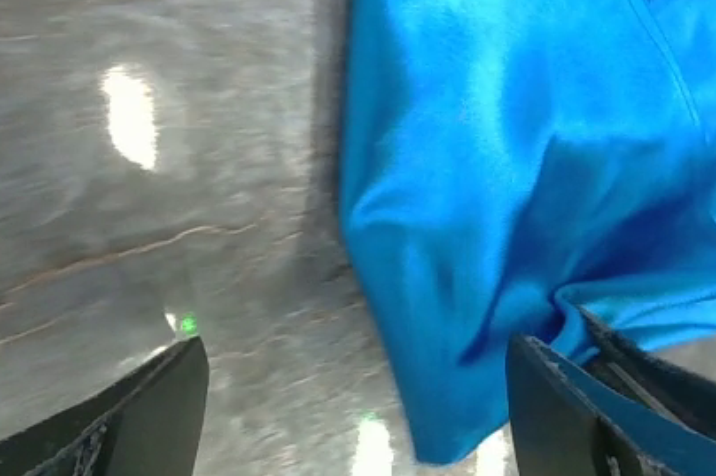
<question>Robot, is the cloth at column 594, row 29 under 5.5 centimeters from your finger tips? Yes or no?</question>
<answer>No.</answer>
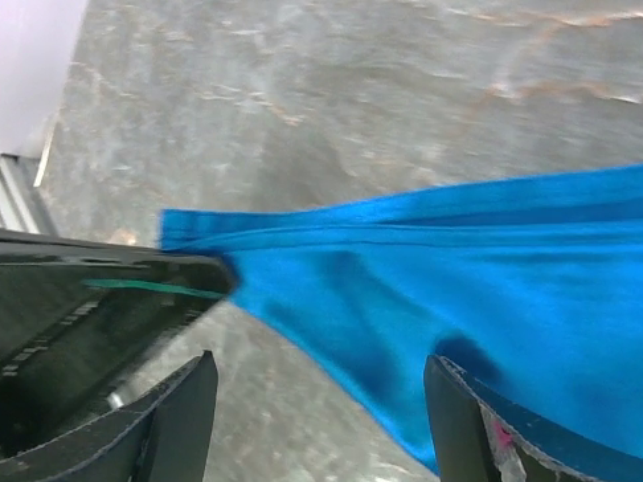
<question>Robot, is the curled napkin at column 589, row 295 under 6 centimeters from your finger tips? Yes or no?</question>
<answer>No.</answer>
